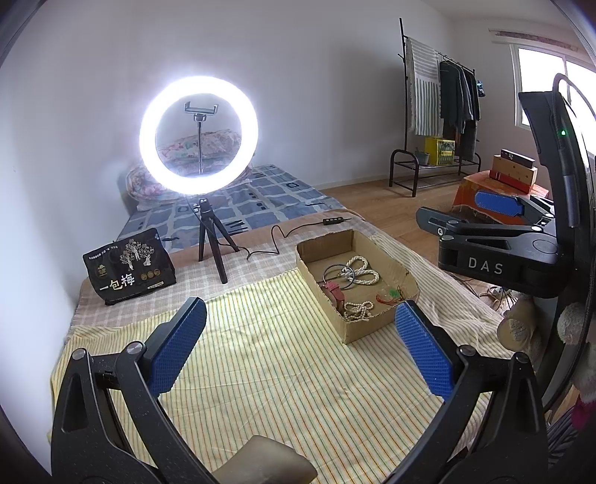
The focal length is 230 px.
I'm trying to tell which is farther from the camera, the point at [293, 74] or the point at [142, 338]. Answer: The point at [293, 74].
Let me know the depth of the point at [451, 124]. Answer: 1.71 meters.
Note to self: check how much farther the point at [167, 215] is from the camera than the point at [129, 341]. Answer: 0.63 meters.
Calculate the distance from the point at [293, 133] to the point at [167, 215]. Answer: 1.20 meters.
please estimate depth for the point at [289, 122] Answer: 1.67 meters.
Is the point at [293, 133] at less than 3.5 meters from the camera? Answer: Yes.
